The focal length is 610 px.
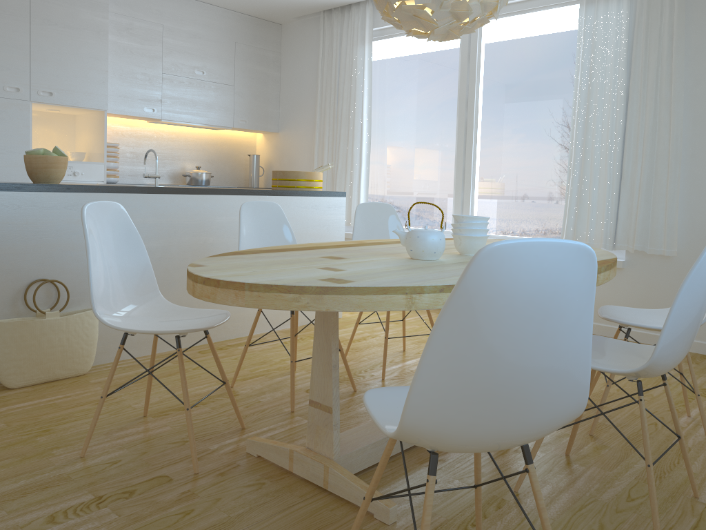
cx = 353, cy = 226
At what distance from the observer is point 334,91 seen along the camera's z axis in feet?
19.5

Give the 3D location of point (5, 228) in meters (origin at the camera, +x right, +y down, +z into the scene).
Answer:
(-1.63, 0.01, 2.86)

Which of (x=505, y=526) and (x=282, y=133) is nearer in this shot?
(x=505, y=526)

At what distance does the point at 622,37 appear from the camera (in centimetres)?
409

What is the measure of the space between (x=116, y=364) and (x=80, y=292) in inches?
43.9

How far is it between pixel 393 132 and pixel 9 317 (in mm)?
3653

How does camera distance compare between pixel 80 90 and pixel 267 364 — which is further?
pixel 80 90

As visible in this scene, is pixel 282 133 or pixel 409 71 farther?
pixel 282 133

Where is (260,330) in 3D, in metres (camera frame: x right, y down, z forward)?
(-0.61, 0.69, 4.04)

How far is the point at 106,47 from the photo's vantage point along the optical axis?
4.97 meters

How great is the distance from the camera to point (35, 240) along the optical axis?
296cm

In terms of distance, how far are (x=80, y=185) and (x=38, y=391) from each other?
1.01m

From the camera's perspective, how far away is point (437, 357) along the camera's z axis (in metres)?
1.14

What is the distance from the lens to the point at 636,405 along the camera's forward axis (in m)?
2.88

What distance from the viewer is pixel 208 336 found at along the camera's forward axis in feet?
7.76

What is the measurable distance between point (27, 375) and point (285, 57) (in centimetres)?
452

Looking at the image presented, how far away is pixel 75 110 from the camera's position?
5.05 m

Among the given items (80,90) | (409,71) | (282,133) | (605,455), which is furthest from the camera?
(282,133)

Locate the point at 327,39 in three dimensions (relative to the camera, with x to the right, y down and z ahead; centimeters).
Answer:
(-25, -184, 602)

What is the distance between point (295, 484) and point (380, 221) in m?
1.89

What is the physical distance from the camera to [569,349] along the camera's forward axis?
121cm

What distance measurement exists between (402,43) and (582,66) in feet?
5.93

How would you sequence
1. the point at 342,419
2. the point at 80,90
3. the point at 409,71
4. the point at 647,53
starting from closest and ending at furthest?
the point at 342,419 → the point at 647,53 → the point at 80,90 → the point at 409,71
